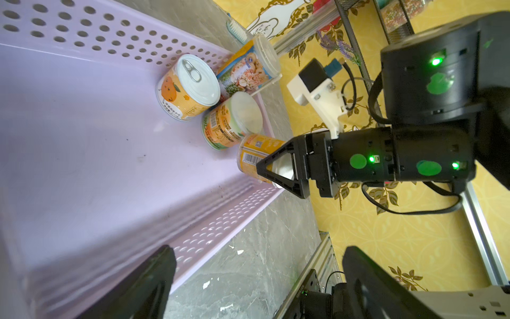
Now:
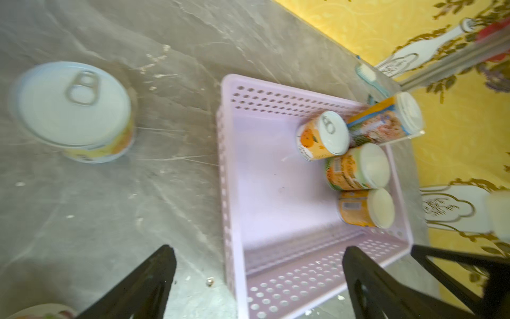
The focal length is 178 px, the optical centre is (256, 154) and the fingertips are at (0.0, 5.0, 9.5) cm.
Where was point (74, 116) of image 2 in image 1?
out of view
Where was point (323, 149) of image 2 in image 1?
[189, 100]
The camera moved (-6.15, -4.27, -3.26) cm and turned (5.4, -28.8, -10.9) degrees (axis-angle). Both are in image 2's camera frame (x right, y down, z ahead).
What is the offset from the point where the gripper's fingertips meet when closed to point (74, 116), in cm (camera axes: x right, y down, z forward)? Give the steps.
Match in image 1: out of view, so can't triangulate
Estimated depth ≈ 15.3 cm
Right of the camera ≈ -15.7 cm
Down from the camera ≈ -3.1 cm
Offset = (right, down, depth) − fingertips = (-15.7, -3.1, 15.3) − (0.0, 5.0, 9.5) = (-15.7, -8.1, 5.8) cm
Between the fingers? no
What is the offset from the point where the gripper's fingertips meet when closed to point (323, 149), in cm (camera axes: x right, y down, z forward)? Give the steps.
Match in image 1: (189, 100)
Lens distortion: small
With the camera's turn undone = (189, 100) rotated by (-5.4, 28.8, 10.9) degrees = (291, 117)
Parallax in x = 291 − 323 = -32 px
Pixels from centre = 291 − 256 = 35 px
Depth = (focal length × move right − pixels from centre × move ahead) / parallax = (178 × (-6.15) − 35 × (-3.26)) / (-32) = (-1094.7 − (-114.1)) / (-32) = -980.6 / (-32) = 30.6 cm
Right of the camera = (x − centre x) × depth / focal length = (323 − 256) × 30.6 / 178 = 11.5 cm
Down from the camera = (y − centre y) × depth / focal length = (149 − 154) × 30.6 / 178 = -0.9 cm
Offset = (right, down, depth) − fingertips = (11.5, -0.9, 30.6) − (0.0, 5.0, 9.5) = (11.5, -5.9, 21.1) cm
Between the fingers? no
